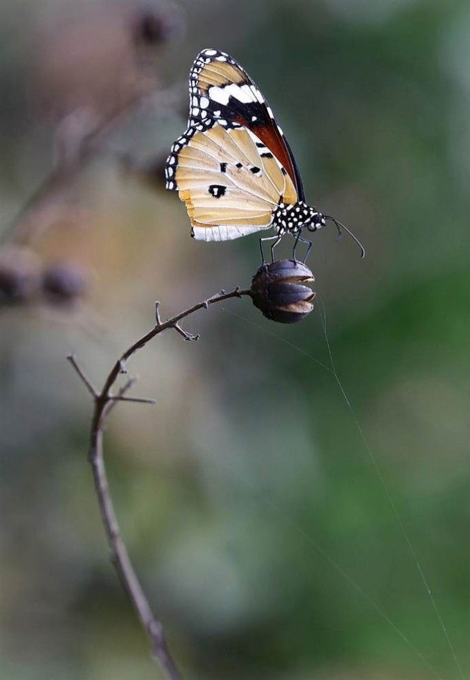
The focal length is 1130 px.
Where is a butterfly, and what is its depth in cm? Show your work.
Location: (237, 162)
Endpoints: (196, 59), (295, 259)
Size in pixels = sqrt((295 - 196)^2 + (259 - 59)^2) = 223 px
Actual size: about 5.2 cm
Distance = focal length * actual size / size in pixels = 1130 * 5.2 / 223 = 26.3 cm
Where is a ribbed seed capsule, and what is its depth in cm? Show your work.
Location: (283, 290)
Endpoints: (266, 264), (301, 319)
Size in pixels = sqrt((301 - 266)^2 + (319 - 264)^2) = 65 px
Actual size: about 1.3 cm
Distance = focal length * actual size / size in pixels = 1130 * 1.3 / 65 = 22.6 cm
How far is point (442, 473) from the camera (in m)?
0.37
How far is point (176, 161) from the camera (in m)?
0.26
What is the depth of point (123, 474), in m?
0.34
